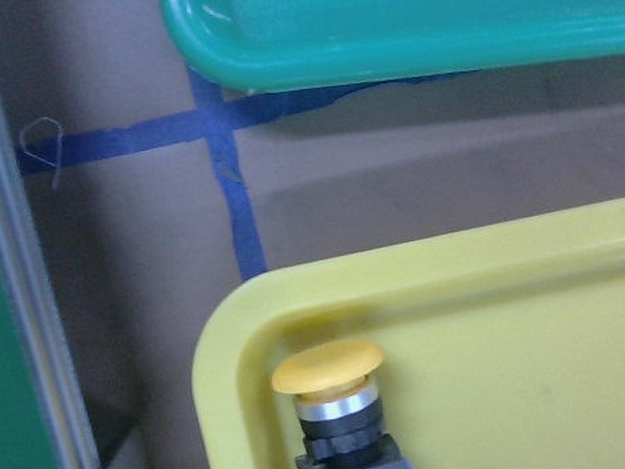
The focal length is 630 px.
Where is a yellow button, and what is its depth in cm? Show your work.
Location: (329, 365)
Endpoints: (272, 376), (383, 356)
Size in the image = √((383 - 272)² + (376 - 356)²) = 113 px
Real size ≈ 3.8 cm
Distance = focal length × real size / size in the image = 630 × 3.8 / 113 = 21.2 cm
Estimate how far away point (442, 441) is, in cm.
23.6
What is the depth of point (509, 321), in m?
0.231
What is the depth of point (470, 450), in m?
0.237
